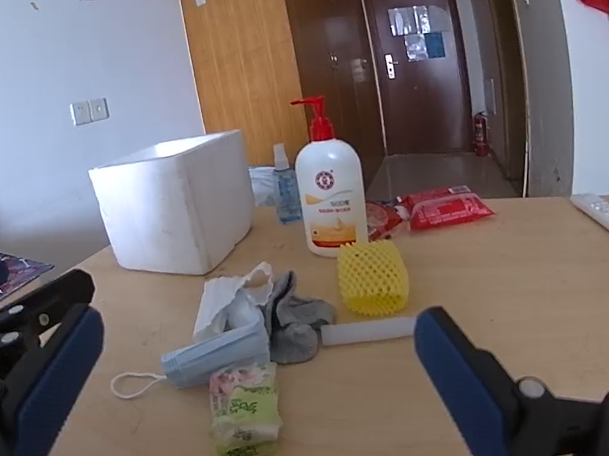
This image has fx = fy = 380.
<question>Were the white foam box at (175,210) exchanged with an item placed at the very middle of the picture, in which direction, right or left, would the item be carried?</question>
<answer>left</answer>
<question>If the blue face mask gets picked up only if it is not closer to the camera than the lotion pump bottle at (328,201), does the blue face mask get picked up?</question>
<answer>no</answer>
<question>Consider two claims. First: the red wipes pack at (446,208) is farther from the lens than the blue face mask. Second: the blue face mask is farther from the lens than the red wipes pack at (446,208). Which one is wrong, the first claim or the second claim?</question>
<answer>the second claim</answer>
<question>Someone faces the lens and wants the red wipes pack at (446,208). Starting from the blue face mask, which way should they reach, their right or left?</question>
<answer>left</answer>
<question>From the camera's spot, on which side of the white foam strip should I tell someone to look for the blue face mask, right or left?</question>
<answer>left</answer>
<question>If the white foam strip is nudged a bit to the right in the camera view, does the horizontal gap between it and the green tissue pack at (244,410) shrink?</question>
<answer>no</answer>
